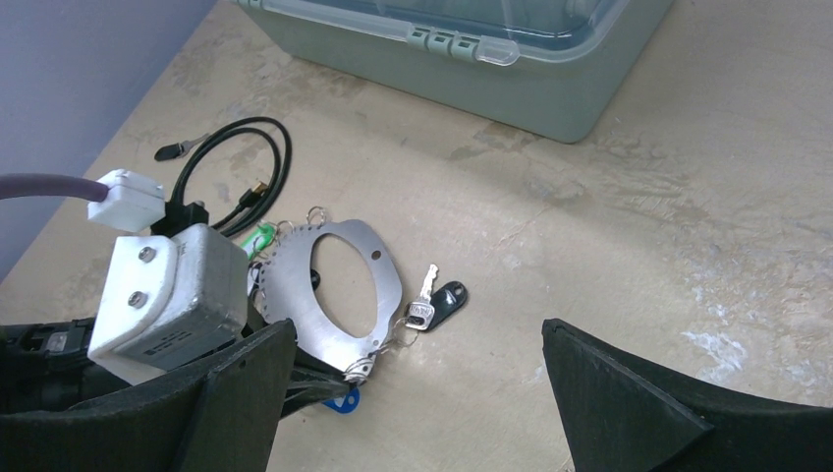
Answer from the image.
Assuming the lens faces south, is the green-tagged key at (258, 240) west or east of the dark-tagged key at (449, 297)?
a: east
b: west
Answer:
a
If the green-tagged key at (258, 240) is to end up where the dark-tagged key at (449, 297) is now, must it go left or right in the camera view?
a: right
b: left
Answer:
a
